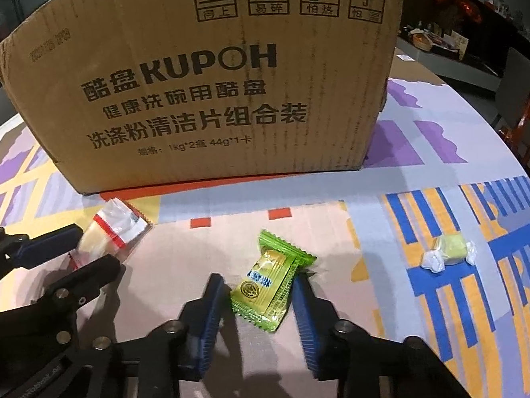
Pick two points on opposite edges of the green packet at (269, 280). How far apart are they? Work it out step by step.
Real size: about 4.4 cm
Opposite edges: (248, 320), (289, 243)
Size in the image = sqrt((289 - 248)^2 + (320 - 243)^2) = 87 px
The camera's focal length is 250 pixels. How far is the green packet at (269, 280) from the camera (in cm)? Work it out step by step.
Distance = focal length * real size / size in the image = 250 * 4.4 / 87 = 12.6 cm
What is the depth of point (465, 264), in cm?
12.1
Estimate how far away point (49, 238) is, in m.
0.119
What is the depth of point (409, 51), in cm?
146.7
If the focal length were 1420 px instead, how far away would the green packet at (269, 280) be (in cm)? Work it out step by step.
Distance = focal length * real size / size in the image = 1420 * 4.4 / 87 = 71.8 cm
